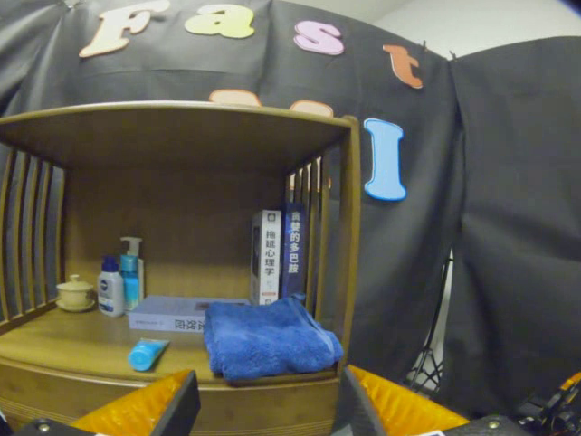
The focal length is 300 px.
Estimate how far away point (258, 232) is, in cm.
56.7
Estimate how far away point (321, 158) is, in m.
0.465
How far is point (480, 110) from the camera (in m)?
0.843
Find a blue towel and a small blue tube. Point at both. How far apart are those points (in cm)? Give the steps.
Blue towel: at (269, 341), depth ≈ 34.4 cm
Small blue tube: at (147, 350), depth ≈ 34.4 cm
Difference across the image ≈ 15.9 cm
Depth difference = 34.4 − 34.4 = 0.0 cm
Total distance = √(difference across the image² + depth difference²) = √(15.9² + 0.0²) = 15.9 cm
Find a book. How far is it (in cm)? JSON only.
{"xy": [264, 223], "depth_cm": 51.8}
